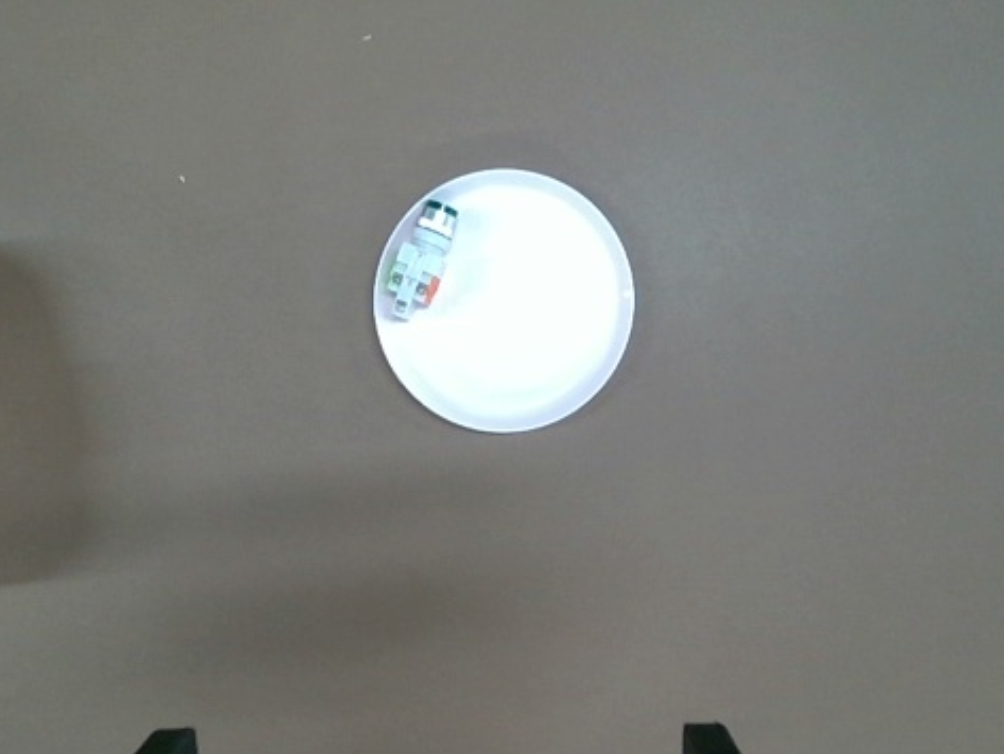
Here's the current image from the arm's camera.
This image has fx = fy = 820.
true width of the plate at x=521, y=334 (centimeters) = 18.4
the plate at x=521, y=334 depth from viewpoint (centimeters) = 59.8
